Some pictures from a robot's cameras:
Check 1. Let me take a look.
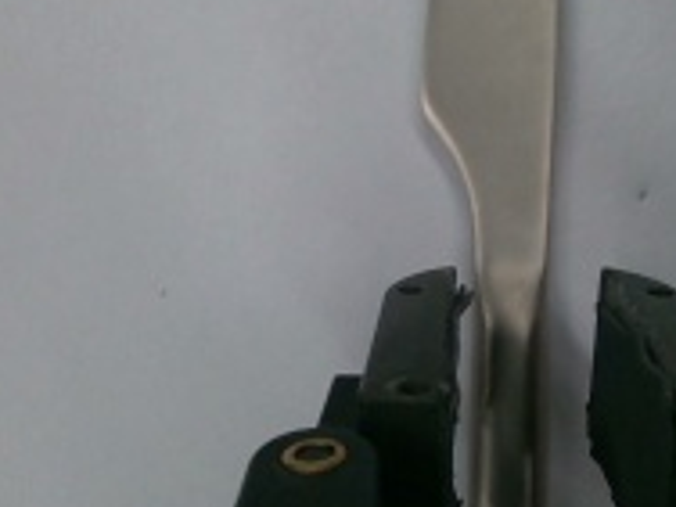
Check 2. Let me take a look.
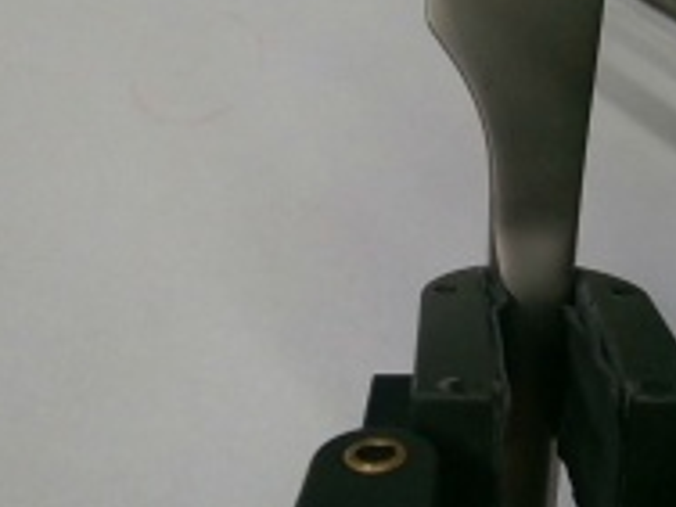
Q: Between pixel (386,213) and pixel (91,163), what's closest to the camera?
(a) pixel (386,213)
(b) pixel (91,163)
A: a
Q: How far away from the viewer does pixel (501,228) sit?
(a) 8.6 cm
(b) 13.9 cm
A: a
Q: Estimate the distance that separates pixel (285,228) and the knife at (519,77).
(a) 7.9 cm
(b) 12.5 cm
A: b
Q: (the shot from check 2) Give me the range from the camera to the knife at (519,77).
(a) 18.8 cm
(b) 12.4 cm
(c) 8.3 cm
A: c
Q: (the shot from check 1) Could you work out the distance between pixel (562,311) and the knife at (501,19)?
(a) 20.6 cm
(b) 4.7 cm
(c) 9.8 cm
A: b
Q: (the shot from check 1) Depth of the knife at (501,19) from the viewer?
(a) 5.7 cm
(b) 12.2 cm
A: b
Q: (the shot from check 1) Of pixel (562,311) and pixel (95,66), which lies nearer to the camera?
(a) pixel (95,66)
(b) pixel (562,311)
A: b
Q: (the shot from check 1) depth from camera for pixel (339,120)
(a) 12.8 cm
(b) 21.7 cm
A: a
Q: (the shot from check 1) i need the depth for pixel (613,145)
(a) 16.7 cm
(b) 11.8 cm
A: b
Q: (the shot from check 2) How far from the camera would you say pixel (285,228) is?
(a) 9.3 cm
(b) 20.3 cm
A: b
